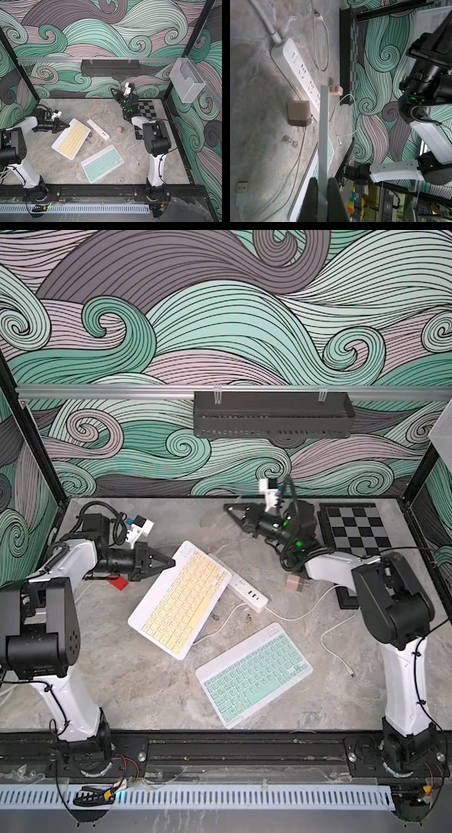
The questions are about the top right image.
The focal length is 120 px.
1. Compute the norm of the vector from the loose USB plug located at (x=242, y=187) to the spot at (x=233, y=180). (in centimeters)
about 1.7 centimeters
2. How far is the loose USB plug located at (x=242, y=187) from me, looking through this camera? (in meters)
about 0.147 meters
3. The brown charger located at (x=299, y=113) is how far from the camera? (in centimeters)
about 22.2 centimeters
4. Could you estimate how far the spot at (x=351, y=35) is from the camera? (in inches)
about 20.2 inches
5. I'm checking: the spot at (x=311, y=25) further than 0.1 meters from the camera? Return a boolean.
true
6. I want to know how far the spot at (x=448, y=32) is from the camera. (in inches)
about 12.3 inches
